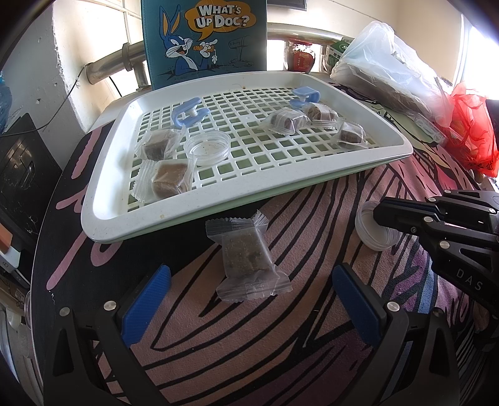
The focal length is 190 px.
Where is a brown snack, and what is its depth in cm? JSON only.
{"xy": [245, 251], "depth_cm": 10.2}
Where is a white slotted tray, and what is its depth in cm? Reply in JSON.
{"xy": [246, 99], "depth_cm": 24.1}
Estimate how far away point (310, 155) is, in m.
0.16
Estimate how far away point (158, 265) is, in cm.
11.4
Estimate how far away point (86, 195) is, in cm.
10.5
